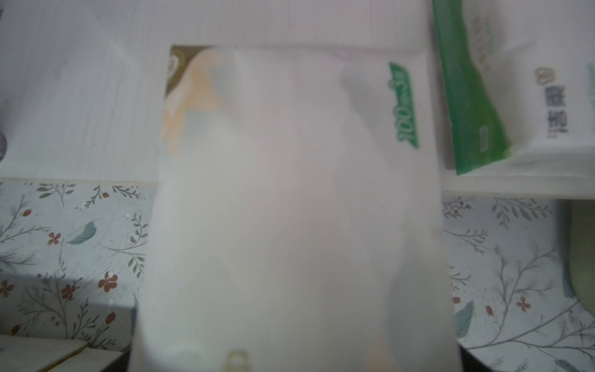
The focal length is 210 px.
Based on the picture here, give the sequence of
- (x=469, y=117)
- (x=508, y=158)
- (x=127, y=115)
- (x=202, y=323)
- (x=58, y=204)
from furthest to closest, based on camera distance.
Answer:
1. (x=58, y=204)
2. (x=127, y=115)
3. (x=469, y=117)
4. (x=508, y=158)
5. (x=202, y=323)

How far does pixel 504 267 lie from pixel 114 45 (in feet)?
1.287

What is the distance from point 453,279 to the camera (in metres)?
0.199

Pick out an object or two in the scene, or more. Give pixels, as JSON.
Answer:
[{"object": "white pack", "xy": [289, 209]}]

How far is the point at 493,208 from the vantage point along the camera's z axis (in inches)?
8.32

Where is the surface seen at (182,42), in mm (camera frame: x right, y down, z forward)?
(-90, -105, 167)

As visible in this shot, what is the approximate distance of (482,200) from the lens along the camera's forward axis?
21.3 cm

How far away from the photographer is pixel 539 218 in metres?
0.210

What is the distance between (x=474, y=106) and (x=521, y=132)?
3.4cm

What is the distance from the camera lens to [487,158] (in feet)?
0.388

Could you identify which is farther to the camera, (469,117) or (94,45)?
(94,45)

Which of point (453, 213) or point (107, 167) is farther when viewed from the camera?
point (453, 213)

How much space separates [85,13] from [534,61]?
1.005 ft

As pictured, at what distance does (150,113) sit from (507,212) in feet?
1.109

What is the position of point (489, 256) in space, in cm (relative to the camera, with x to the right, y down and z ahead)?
(19.0, 6.8, 20.3)

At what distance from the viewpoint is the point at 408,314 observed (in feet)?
0.193

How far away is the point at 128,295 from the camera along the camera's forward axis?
19.4cm

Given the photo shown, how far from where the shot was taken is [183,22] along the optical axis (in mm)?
170
